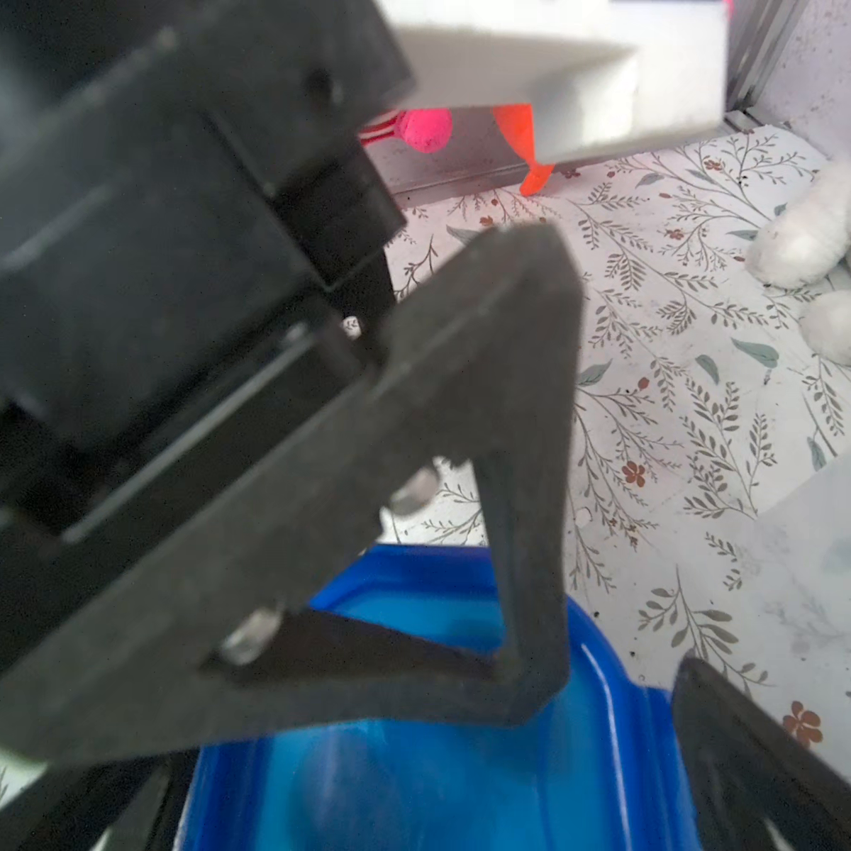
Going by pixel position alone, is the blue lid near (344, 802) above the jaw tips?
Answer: no
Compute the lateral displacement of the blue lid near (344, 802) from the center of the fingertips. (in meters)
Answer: left by 0.02
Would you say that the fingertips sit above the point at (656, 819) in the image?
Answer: yes
